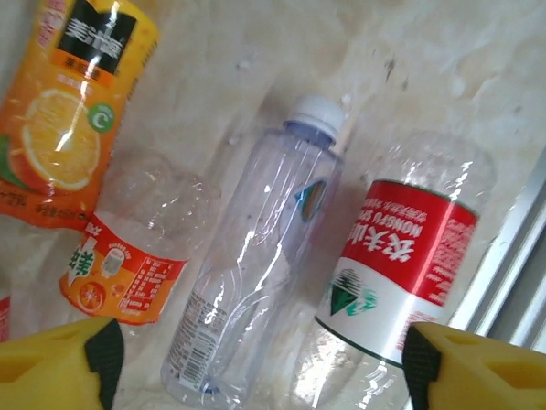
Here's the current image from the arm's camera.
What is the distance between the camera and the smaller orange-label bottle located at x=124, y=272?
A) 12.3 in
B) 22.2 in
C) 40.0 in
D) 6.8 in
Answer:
D
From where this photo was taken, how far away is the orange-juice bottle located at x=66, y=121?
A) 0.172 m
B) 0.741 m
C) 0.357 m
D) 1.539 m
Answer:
A
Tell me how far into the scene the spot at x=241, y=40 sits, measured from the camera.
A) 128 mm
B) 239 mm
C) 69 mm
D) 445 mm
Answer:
B
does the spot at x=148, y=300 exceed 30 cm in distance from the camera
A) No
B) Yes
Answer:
A
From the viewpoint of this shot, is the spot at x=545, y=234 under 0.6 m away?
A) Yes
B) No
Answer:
A
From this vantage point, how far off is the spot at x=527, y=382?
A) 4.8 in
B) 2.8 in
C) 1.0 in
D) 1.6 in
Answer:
B
